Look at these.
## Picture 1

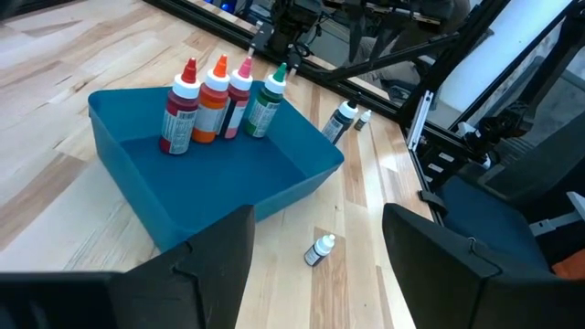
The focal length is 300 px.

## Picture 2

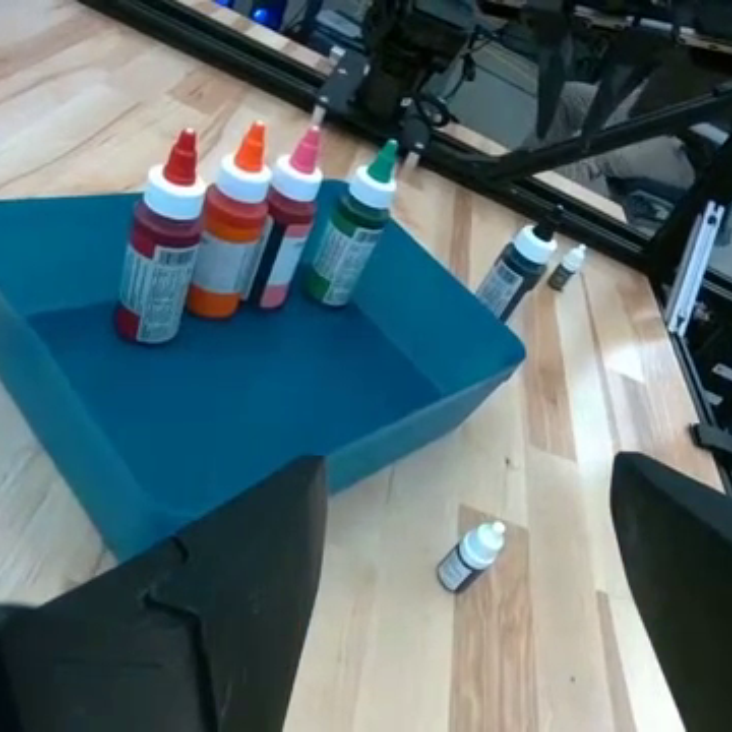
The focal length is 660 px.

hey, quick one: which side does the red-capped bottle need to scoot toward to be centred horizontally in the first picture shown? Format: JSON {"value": "right"}
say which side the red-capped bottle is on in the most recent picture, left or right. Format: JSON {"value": "left"}
